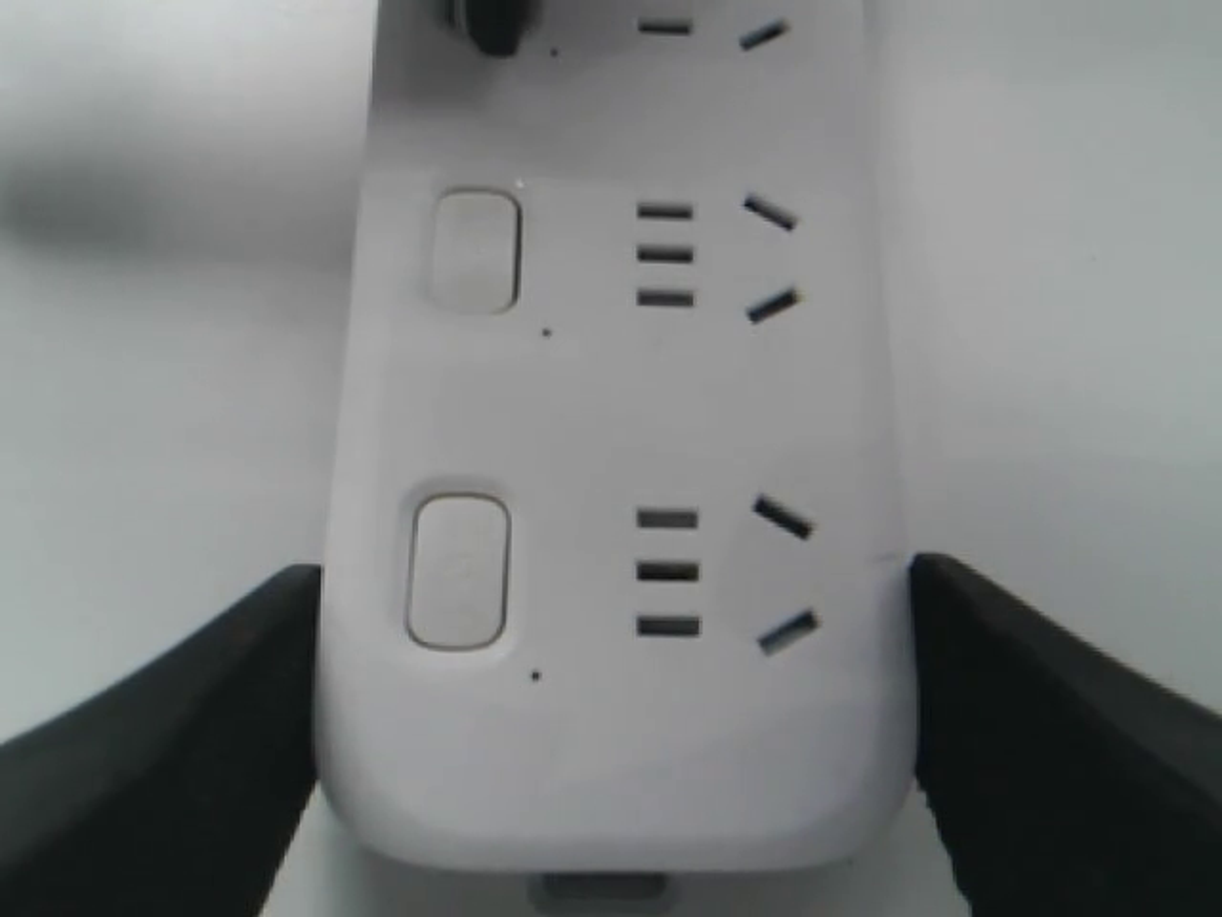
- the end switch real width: 11 mm
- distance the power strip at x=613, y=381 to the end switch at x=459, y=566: 29 mm
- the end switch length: 17 mm
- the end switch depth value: 107 mm
